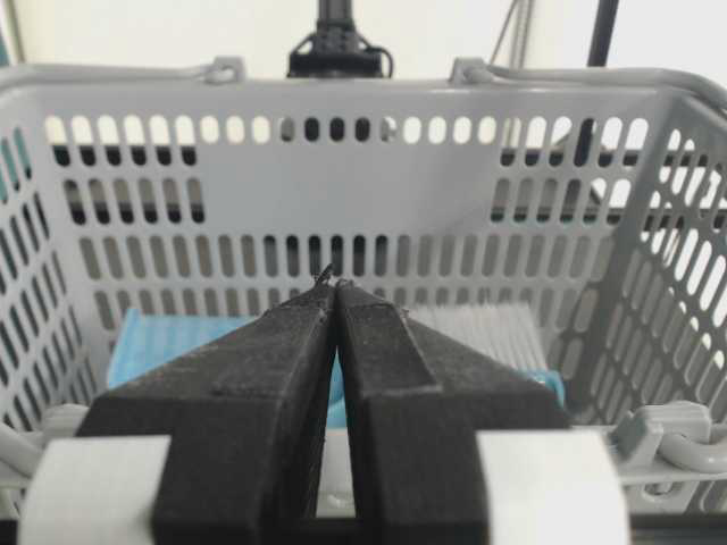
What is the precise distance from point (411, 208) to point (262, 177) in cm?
10.0

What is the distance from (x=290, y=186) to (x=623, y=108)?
8.22 inches

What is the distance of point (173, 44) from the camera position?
3.775 feet

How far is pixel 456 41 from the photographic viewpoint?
1.131 m

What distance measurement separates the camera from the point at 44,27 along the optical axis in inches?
45.37

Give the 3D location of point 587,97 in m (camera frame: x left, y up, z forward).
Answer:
(-0.139, 0.100, 0.423)

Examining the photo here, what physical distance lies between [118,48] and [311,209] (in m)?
0.834

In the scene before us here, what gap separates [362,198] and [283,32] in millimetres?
737

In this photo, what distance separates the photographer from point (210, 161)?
45.0 cm

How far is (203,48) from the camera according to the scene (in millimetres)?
1147

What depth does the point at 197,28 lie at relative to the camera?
1.133 m

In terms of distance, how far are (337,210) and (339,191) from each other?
15mm

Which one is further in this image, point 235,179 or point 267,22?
point 267,22

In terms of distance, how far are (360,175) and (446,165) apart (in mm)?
55

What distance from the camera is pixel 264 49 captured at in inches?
44.85

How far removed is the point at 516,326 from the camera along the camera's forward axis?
49.8 centimetres

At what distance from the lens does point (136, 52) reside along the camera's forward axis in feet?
3.819

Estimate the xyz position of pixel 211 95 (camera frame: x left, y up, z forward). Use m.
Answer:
(0.079, 0.098, 0.414)

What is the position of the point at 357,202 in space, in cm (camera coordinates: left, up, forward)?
(-0.5, 4.3, 47.2)
